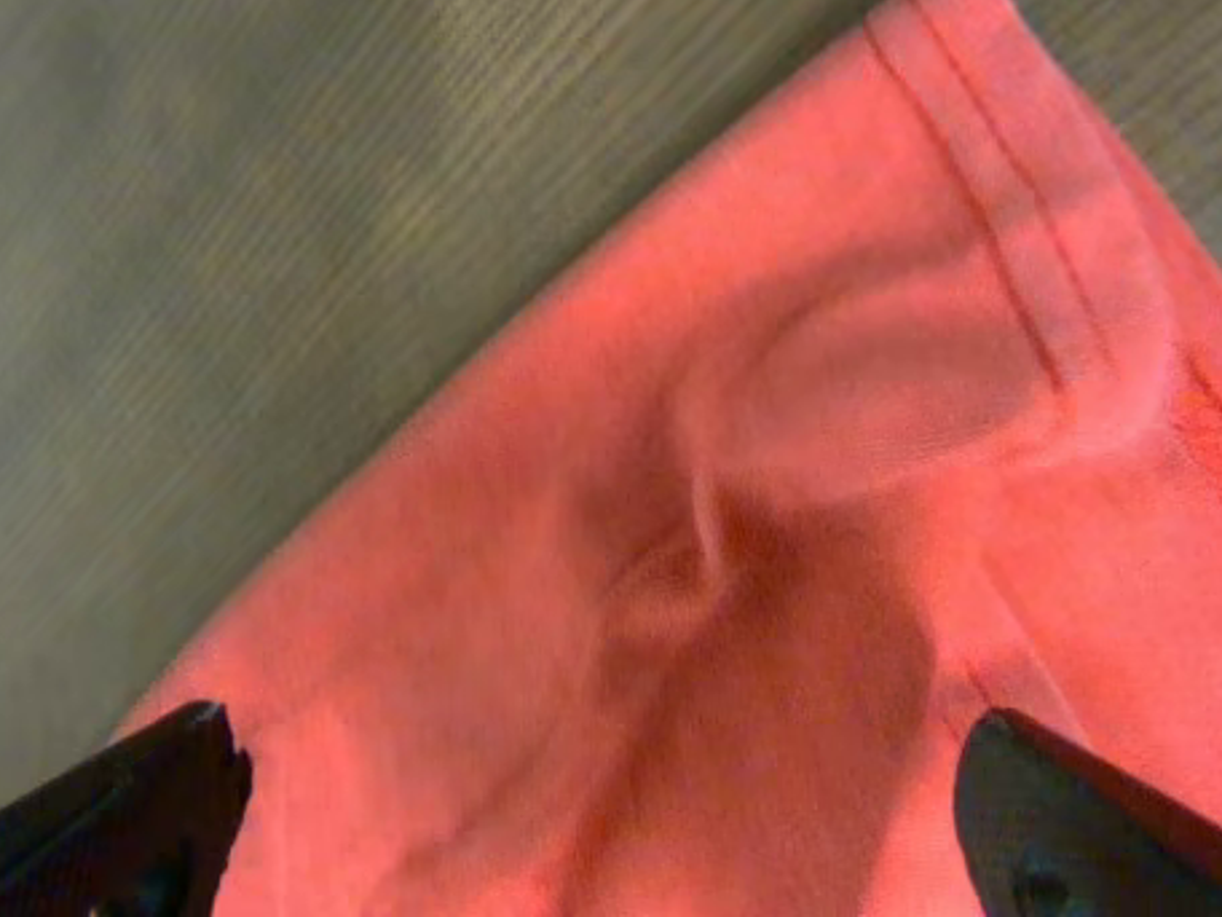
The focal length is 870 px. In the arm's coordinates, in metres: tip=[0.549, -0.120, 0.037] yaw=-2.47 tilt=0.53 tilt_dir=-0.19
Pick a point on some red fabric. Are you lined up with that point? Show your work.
Red fabric: at (888, 465)
Where the gripper would land: (684, 660)
Offset right in the picture ≈ 0.028 m
Offset up in the picture ≈ 0.030 m
Picture right, in the arm's axes = (cos(yaw), sin(yaw)) = (cos(-2.47), sin(-2.47)) = (-0.783, -0.622)
Picture up, in the arm's axes = (-sin(yaw), cos(yaw)) = (0.622, -0.783)
Move = offset right × picture right + offset up × picture up = 0.028 × (-0.783, -0.622) + 0.030 × (0.622, -0.783) = (-0.003, -0.041) m
New position = tip + move = (0.549, -0.120) + (-0.003, -0.041) = (0.546, -0.161) m
Length of the move = √((-0.003)² + (-0.041)²) = 0.041 m
Lined up (within 0.02 m)? 0.041 ≥ 0.02, so no
